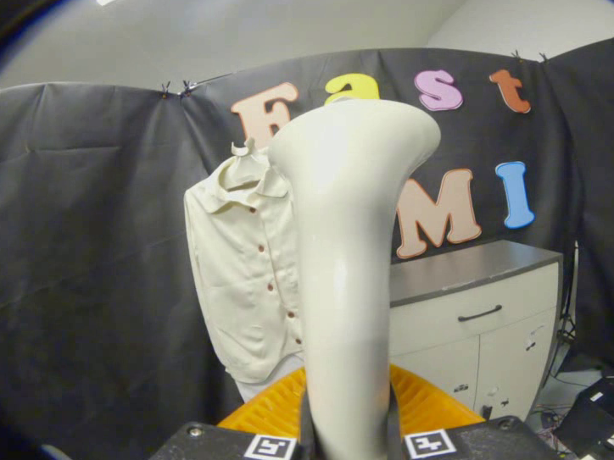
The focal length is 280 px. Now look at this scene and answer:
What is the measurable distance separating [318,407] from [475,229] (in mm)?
1053

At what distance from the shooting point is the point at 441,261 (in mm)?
763

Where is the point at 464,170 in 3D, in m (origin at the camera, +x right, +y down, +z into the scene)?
(0.582, -0.273, 0.911)

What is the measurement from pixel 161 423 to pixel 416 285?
0.91 m

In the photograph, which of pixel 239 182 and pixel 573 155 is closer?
pixel 239 182

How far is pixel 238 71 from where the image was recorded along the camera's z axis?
1.03 meters

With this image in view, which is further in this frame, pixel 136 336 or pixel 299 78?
pixel 299 78

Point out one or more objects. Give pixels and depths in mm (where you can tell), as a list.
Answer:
- white garment steamer [347, 275]
- cream button-up shirt [245, 275]: 652 mm
- white cabinet [482, 318]: 526 mm

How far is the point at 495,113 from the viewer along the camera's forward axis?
87.2cm

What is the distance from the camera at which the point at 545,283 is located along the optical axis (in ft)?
1.64

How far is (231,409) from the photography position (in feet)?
2.50

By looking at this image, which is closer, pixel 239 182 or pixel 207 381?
pixel 239 182

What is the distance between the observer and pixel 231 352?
2.122 feet

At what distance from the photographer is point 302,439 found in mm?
67

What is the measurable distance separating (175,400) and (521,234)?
4.775ft

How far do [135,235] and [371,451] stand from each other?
0.88 meters

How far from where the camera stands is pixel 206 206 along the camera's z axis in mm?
677

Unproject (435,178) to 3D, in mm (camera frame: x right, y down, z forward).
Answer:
(462, -228, 928)
